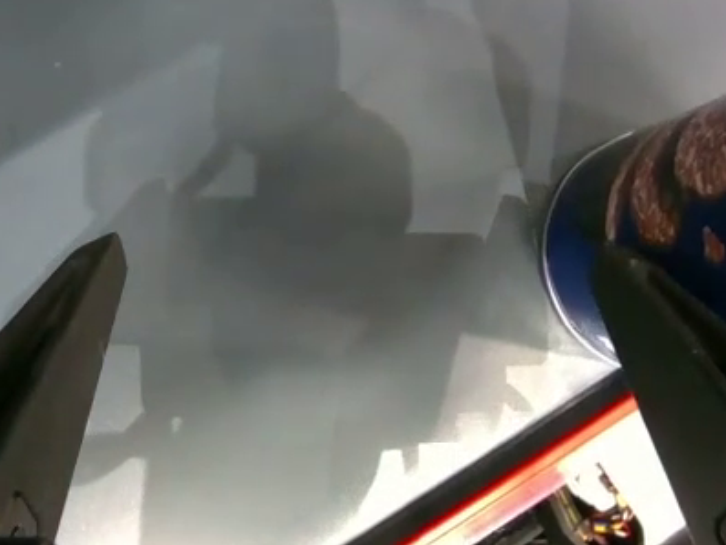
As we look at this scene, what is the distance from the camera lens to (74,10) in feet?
0.527

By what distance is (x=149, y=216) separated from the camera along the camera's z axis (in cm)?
15.9

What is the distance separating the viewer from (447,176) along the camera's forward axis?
168mm

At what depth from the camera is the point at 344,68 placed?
167 mm

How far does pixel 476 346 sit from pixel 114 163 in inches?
4.35

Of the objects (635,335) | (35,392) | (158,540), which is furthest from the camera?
(158,540)

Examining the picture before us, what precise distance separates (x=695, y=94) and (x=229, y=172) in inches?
5.20

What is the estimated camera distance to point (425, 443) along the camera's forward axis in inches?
6.40

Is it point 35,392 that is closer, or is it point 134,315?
point 35,392

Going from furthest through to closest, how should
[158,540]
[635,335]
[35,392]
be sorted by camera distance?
[158,540], [635,335], [35,392]

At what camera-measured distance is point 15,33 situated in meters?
0.159

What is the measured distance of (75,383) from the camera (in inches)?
3.88

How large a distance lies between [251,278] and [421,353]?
0.050 meters

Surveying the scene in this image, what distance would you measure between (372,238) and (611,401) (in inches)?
3.11

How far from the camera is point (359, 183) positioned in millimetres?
166

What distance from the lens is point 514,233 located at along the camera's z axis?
0.554 feet

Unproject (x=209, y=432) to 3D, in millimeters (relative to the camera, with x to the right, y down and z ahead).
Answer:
(-41, 43, 157)

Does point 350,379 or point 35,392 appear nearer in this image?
point 35,392

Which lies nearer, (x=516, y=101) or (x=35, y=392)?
(x=35, y=392)

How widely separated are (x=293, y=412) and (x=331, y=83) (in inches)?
3.57

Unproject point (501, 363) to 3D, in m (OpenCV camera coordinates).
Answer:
(0.037, 0.025, 0.166)

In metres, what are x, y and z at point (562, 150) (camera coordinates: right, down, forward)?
(0.055, -0.033, 0.171)

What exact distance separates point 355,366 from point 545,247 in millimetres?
61
